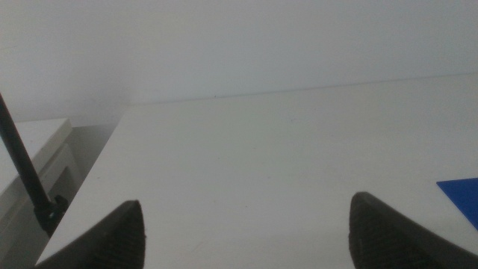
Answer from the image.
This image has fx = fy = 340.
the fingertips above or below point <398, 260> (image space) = Above
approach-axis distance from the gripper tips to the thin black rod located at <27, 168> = 28 cm
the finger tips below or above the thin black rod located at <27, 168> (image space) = Below
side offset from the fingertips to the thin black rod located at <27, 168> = Left 26 cm
